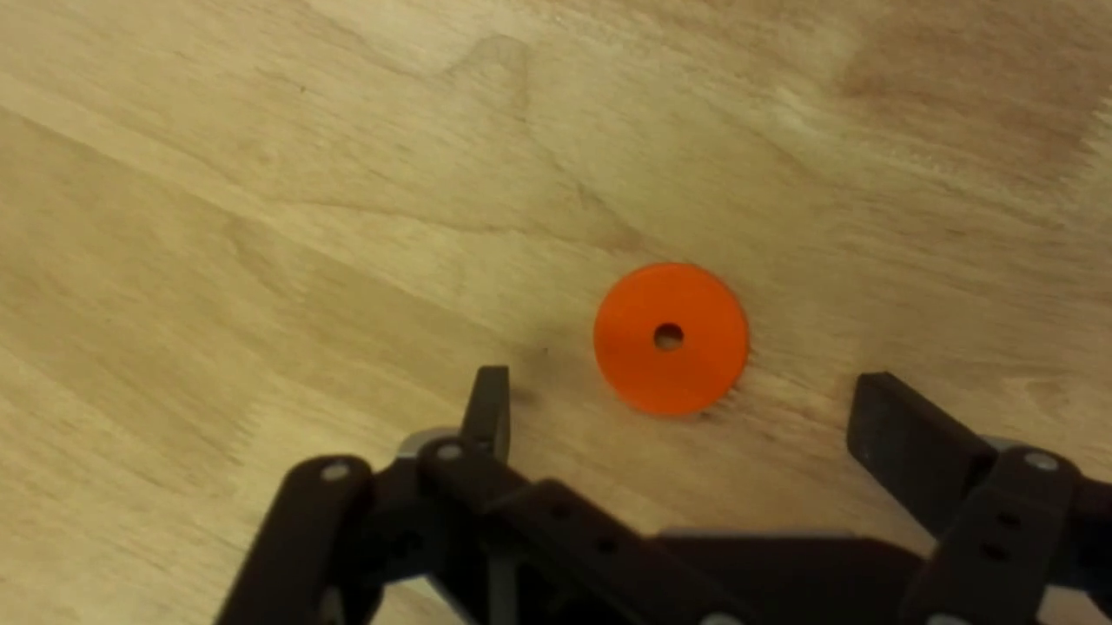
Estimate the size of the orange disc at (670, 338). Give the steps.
Real size ≈ 3.6 cm
Opposite edges: (609, 383), (732, 294)
Apparent size = √((732 − 609)² + (383 − 294)²) = 152 px
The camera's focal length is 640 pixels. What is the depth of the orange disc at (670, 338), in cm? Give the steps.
Depth = focal length × real size ÷ apparent size = 640 × 3.6 ÷ 152 = 15.2 cm
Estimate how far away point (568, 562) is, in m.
0.082
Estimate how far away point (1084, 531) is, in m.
0.111
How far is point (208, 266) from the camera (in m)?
0.178
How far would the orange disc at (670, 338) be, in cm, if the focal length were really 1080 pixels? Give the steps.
Depth = focal length × real size ÷ apparent size = 1080 × 3.6 ÷ 152 = 25.6 cm
